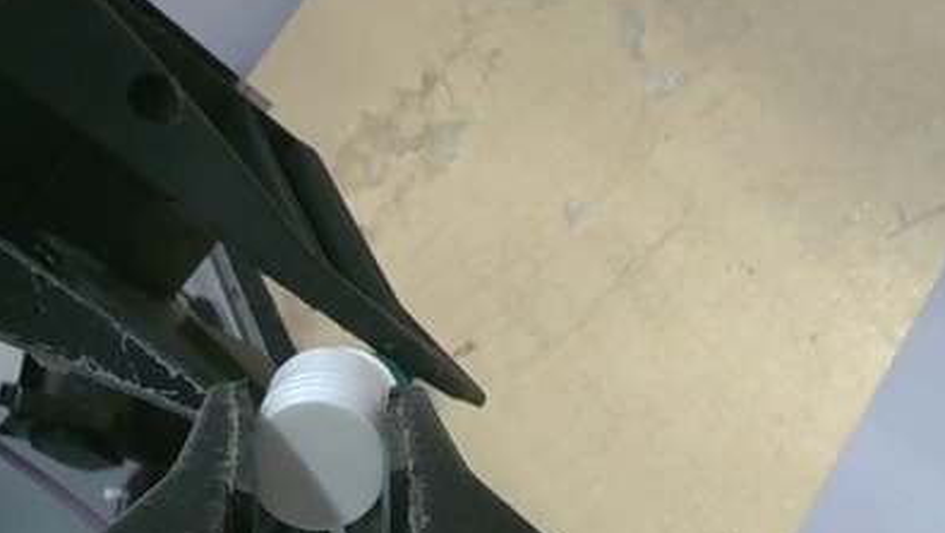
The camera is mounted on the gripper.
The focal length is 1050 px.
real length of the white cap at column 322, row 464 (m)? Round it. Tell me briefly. Estimated 0.03m.
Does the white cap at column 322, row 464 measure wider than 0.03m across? no
